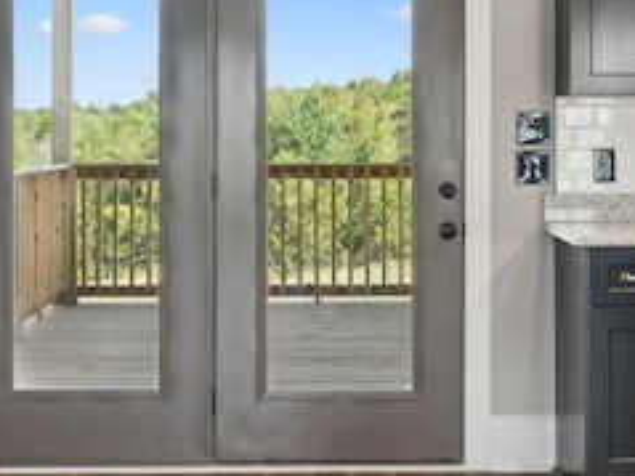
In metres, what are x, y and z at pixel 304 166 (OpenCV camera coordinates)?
(-0.05, -0.27, 4.60)

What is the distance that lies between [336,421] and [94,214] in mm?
1185

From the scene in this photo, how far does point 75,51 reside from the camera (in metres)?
4.56

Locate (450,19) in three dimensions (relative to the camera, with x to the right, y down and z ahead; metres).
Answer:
(0.50, -0.81, 4.53)

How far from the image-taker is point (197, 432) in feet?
15.3

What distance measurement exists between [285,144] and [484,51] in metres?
0.82

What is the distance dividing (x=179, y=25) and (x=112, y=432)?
5.02 ft

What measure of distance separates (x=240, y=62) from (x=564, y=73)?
118cm

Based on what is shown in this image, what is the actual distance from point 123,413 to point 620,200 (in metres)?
2.01

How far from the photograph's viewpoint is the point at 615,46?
4266 mm

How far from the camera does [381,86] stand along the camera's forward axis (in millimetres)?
4569

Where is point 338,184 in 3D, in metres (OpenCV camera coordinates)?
(0.08, -0.20, 4.60)

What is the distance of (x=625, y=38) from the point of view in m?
4.26

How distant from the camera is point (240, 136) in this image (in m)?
4.58

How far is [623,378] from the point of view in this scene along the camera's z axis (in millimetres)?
4148

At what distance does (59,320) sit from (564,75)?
6.80 ft

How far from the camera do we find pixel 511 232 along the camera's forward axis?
462 centimetres

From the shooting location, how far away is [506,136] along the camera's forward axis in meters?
4.59
